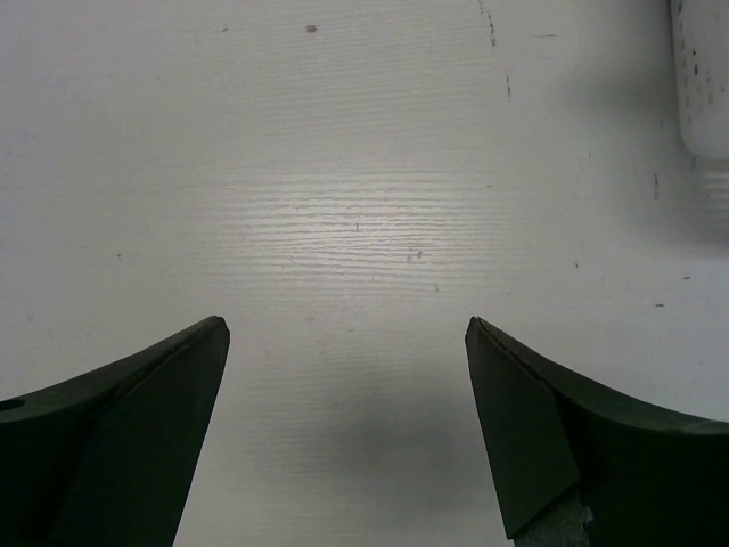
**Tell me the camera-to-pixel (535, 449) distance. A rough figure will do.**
92 mm

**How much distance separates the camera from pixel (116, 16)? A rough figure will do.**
284 mm

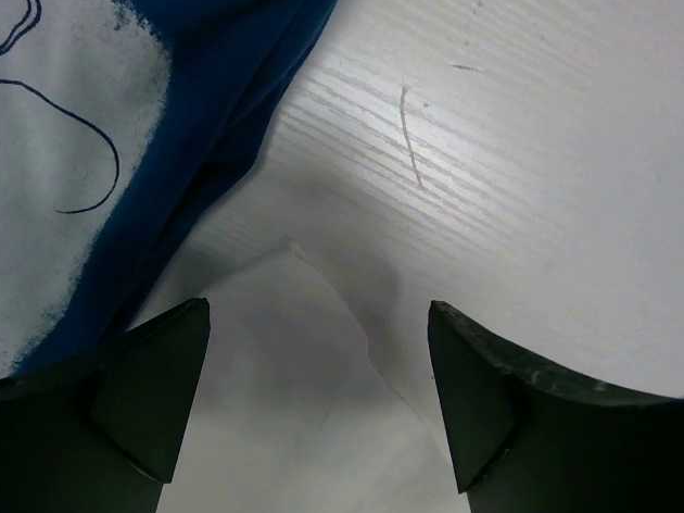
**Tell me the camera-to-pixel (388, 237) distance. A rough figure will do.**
175 mm

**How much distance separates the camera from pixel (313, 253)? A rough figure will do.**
175 mm

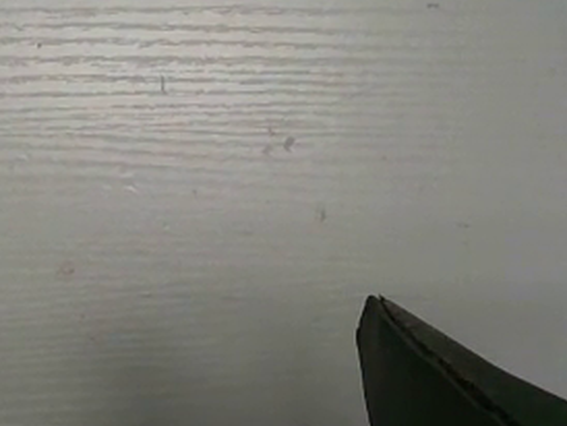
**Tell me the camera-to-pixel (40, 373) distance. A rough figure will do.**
234 mm

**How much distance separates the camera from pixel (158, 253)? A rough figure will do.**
236 mm

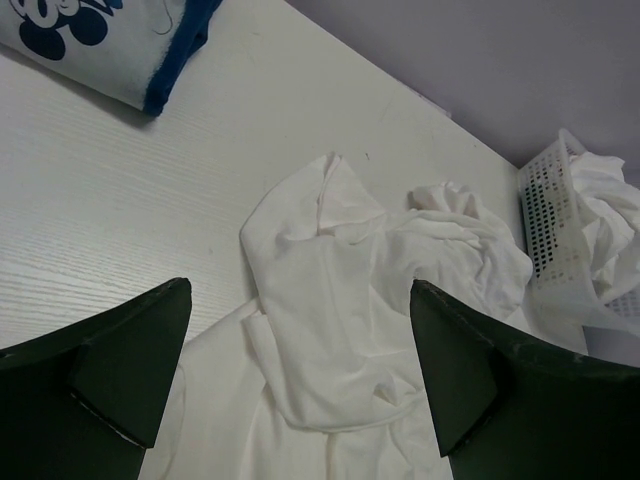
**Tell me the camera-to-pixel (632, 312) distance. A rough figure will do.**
706 mm

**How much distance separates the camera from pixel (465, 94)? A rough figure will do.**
659 mm

